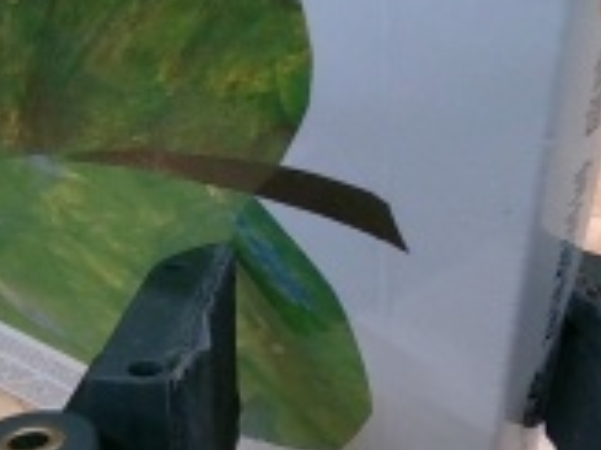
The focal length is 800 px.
As seen in the photo, which lies farther from the camera: the book near (27, 64) or the surface at (418, 86)? Use a full sentence.
Between the book near (27, 64) and the surface at (418, 86), the more distant from the lens is the book near (27, 64).
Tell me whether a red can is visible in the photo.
No, there is no red can in view.
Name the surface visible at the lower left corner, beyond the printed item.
A light tan surface.
How distant is the book near (27, 64) from the surface at (455, 208), in centimeters? Use a full sentence.
Taking depth into account, the surface at (455, 208) and the book near (27, 64) are 5.6 centimetres apart.
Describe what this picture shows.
A close-up of a pale, glossy printed item with painterly green shapes and a curved dark brown strip, with dark gripper parts at the lower left and right edge.
